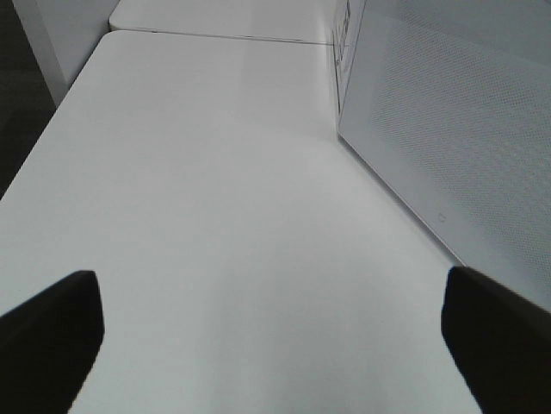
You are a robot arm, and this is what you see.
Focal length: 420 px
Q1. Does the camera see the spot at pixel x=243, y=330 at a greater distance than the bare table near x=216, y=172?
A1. nope

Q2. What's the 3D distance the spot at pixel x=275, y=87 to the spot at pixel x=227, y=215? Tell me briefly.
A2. Approximately 232 mm.

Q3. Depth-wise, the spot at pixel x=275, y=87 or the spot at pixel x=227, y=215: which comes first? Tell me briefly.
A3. The nearer one is the spot at pixel x=227, y=215.

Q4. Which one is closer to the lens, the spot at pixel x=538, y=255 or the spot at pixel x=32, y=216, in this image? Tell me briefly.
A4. That's the spot at pixel x=538, y=255.

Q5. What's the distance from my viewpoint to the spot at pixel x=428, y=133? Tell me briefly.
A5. The camera is 381 mm from the spot at pixel x=428, y=133.

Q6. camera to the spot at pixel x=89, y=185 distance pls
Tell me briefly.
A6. 443 mm.

